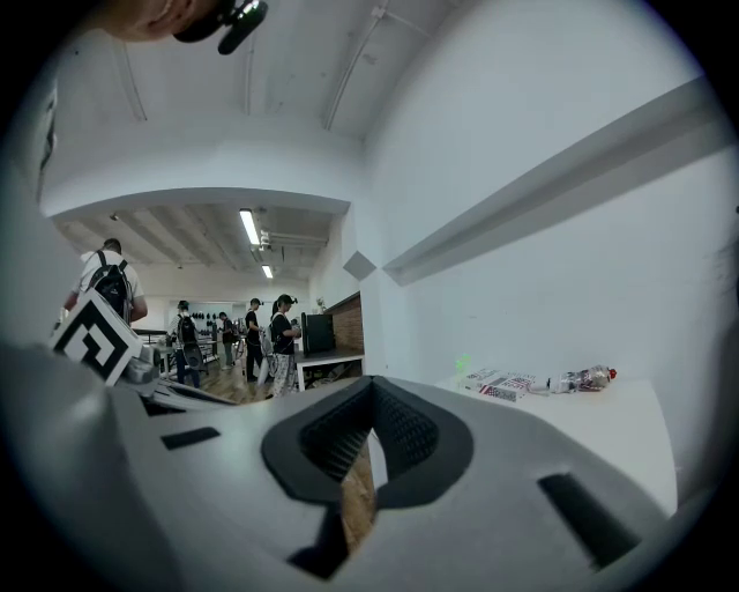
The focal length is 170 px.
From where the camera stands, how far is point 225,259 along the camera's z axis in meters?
4.808

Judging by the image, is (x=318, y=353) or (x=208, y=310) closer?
(x=318, y=353)

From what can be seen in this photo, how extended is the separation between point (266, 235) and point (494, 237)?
11.698 ft

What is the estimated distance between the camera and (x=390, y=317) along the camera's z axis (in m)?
1.268

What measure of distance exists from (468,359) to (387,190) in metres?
1.267

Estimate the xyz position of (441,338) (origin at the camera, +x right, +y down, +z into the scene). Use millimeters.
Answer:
(425, 278, 970)

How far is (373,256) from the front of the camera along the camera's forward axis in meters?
1.330

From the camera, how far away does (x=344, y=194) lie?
1.454 meters

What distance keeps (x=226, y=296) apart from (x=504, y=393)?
701.1 cm

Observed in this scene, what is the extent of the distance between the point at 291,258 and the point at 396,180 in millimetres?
4133

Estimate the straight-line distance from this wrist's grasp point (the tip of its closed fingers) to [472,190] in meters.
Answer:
0.805

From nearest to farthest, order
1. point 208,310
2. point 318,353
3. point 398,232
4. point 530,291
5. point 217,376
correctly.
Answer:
point 530,291, point 398,232, point 318,353, point 217,376, point 208,310

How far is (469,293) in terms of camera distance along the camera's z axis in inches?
31.77

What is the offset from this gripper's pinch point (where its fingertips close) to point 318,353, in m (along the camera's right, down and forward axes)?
(-0.646, 0.726, 1.963)

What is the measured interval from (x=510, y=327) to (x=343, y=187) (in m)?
1.634

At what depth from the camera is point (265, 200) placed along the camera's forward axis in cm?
129.5

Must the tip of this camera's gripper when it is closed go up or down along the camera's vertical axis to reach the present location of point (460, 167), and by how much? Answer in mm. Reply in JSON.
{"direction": "up", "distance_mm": 615}

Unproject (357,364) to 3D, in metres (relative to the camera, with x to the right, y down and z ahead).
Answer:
(-0.172, 0.995, 2.244)

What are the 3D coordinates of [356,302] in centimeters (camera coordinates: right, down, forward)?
(-18.8, 15.0, 234.8)

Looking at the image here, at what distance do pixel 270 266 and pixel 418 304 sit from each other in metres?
4.868

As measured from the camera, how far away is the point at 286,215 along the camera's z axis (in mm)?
3036

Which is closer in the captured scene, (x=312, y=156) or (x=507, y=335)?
(x=507, y=335)

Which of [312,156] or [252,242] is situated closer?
[312,156]

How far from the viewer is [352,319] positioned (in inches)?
97.51

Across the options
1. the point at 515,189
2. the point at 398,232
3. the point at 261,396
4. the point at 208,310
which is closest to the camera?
the point at 515,189

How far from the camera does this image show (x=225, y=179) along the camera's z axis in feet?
3.360

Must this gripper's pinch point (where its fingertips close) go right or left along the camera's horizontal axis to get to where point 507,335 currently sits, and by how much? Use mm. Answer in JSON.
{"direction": "right", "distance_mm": 593}
